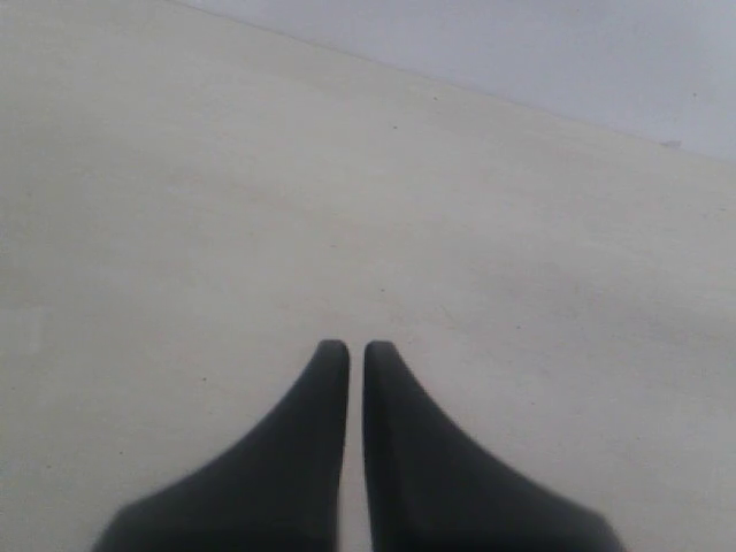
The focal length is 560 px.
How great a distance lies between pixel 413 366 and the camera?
0.32 metres

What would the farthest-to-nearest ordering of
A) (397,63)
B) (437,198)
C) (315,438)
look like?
(397,63) > (437,198) > (315,438)

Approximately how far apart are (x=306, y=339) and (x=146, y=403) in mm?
87

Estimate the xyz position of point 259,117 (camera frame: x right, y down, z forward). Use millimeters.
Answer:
(-90, -112, 478)

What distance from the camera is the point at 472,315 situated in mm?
362

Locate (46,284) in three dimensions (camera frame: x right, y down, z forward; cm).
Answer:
(-16.8, 1.8, 30.0)

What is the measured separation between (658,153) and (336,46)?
370mm

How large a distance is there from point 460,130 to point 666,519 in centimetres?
37.0

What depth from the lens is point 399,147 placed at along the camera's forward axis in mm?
498

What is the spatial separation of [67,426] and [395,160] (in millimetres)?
319

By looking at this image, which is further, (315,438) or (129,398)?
(129,398)

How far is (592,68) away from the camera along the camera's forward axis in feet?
1.97

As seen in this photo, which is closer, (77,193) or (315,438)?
(315,438)

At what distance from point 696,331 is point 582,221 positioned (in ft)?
0.40

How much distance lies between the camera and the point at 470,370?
1.072 feet

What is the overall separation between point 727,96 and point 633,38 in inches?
4.88

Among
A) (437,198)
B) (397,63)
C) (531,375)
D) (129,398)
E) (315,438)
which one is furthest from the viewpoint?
(397,63)

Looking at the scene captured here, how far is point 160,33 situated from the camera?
54.7cm

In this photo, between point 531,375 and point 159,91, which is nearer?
point 531,375

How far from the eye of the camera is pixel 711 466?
0.32 m

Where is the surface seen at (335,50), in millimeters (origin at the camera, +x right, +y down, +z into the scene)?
(-33, -219, 621)

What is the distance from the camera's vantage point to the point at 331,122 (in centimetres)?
50.3

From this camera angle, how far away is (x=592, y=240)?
1.513 feet
